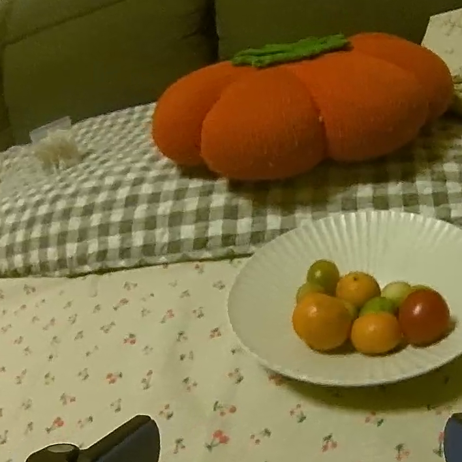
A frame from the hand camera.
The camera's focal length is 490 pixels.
### Can you estimate how wide the dark red tomato at pixel column 423, row 313 actually is? Roughly is fine.
Around 35 mm across.

### If you measured from the camera, would the white fluted plate at pixel column 387, row 245 or the dark red tomato at pixel column 423, row 313 be closer?
The dark red tomato.

### Quick check: how far is the big orange pumpkin cushion at pixel column 293, row 107 from the white fluted plate at pixel column 387, row 245? Roughly is fine.
My estimate is 163 mm.

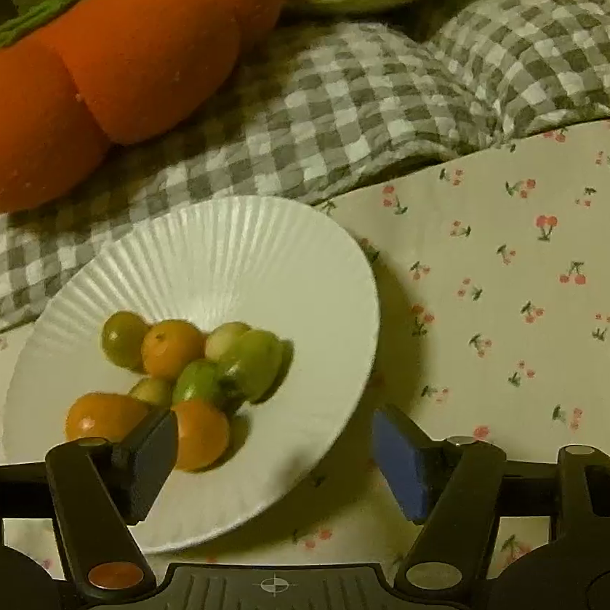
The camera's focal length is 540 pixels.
### Can you estimate how wide the green fruit at pixel column 249, row 366 actually is? Roughly is fine.
Around 26 mm across.

### If you measured from the camera, would the green fruit at pixel column 249, row 366 or the white plate at pixel column 273, row 265 be closer?
The green fruit.

### Quick check: how far is the white plate at pixel column 273, row 265 from the green fruit at pixel column 249, row 366? Roughly is fine.
My estimate is 70 mm.

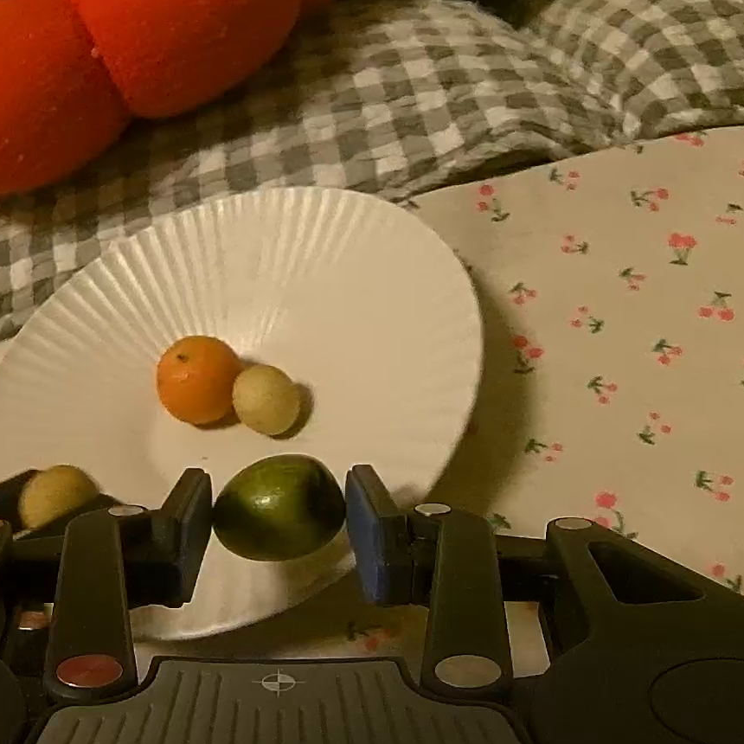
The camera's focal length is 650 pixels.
### Can you estimate how wide the smaller orange citrus at pixel column 195, row 375 actually is? Roughly is fine.
Around 32 mm across.

### If you measured from the camera, would the green fruit at pixel column 281, row 508 or the cherry-print cloth at pixel column 719, row 371 be closer?
The green fruit.

### Quick check: how far is the green fruit at pixel column 281, row 508 from the smaller orange citrus at pixel column 195, row 375? Roughly is fine.
My estimate is 126 mm.

